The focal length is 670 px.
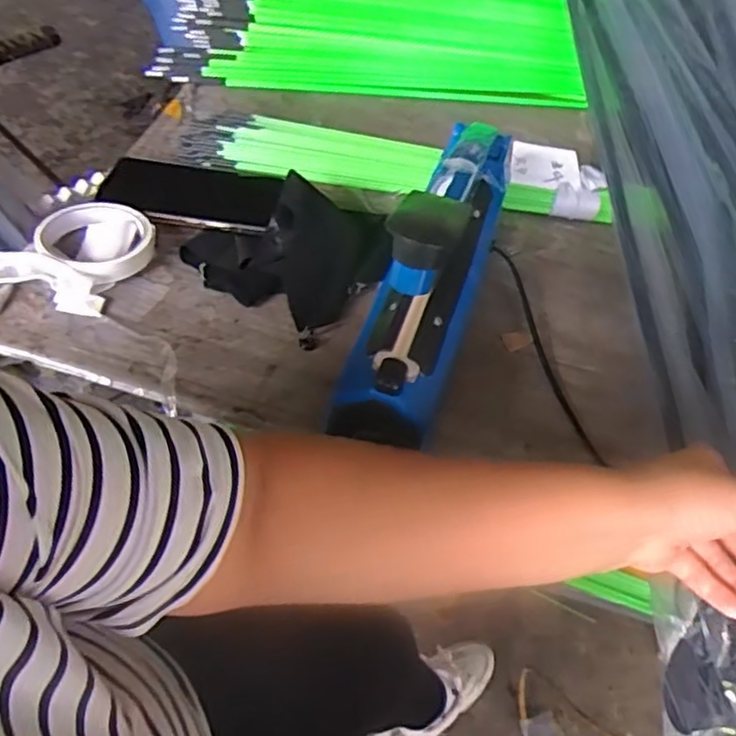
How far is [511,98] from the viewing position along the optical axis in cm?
77.5

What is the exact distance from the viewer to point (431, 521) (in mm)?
344

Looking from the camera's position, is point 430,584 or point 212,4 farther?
point 212,4

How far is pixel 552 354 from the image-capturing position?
1.799 ft

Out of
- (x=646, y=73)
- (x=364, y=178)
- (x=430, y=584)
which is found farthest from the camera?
(x=646, y=73)

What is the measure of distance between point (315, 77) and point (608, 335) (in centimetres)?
43.6

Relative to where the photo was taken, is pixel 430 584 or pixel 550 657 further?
pixel 550 657

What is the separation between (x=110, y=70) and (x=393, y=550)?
221.9 cm

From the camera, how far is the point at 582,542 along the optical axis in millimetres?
351

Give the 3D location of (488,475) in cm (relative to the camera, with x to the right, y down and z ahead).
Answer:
(6.3, 5.6, 35.1)

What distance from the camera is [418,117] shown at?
74.4 centimetres

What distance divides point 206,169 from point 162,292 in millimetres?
158

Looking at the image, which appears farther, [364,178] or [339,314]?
[364,178]

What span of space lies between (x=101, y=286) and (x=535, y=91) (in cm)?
54.3

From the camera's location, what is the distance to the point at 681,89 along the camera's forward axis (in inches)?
27.69

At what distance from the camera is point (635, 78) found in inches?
29.53

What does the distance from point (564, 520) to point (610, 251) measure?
362 mm

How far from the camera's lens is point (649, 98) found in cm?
71.6

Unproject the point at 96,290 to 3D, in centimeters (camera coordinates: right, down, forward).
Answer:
(-21.0, -6.0, 52.2)

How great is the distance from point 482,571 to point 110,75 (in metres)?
2.21

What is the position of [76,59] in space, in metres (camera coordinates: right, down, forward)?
(-0.920, -0.975, 2.127)

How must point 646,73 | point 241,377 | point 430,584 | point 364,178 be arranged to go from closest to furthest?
point 430,584 < point 241,377 < point 364,178 < point 646,73

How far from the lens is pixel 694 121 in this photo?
66.3 centimetres
